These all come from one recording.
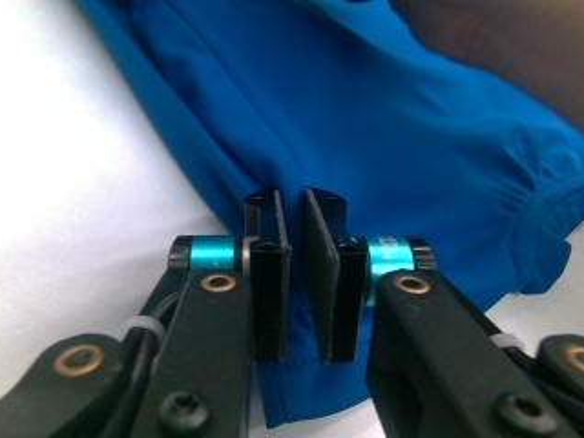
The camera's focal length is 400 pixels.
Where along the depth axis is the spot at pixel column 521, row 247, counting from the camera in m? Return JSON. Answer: {"estimate_m": 0.182}
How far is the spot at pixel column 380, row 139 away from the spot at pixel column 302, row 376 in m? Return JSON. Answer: {"estimate_m": 0.105}
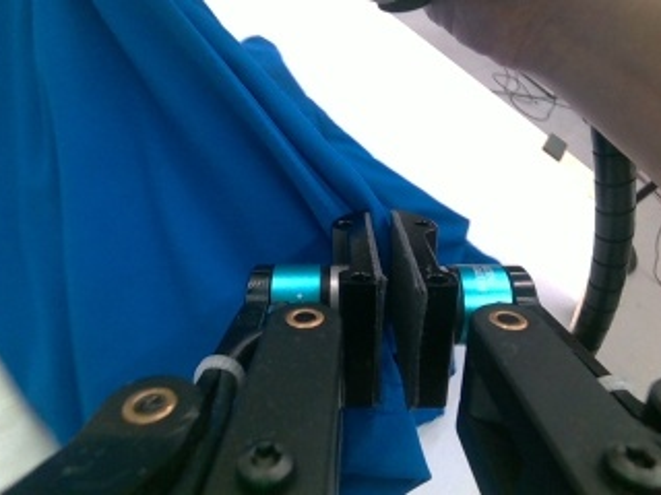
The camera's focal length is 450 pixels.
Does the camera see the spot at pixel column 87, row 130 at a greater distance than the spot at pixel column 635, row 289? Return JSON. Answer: {"estimate": false}
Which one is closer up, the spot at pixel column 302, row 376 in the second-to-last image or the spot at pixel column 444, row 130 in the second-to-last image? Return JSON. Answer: {"estimate": "spot at pixel column 302, row 376 in the second-to-last image"}
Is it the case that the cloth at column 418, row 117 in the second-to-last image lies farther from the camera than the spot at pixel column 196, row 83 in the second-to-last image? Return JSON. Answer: {"estimate": true}
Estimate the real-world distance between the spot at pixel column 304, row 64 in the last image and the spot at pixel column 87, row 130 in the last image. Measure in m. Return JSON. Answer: {"estimate_m": 0.197}
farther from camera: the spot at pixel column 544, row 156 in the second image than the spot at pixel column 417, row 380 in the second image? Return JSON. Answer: {"estimate": true}
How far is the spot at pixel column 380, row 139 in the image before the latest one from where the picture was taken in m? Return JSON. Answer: {"estimate_m": 0.165}
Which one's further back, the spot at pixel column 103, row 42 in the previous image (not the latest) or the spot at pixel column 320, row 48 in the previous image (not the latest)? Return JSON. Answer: {"estimate": "spot at pixel column 320, row 48 in the previous image (not the latest)"}
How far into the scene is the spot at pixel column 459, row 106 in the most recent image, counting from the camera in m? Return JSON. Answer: {"estimate_m": 0.376}
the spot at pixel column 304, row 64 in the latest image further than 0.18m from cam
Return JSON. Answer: {"estimate": true}
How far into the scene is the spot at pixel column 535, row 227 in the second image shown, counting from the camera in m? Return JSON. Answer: {"estimate_m": 0.305}
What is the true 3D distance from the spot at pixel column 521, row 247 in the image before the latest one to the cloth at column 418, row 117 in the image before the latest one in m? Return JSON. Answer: {"estimate_m": 0.072}
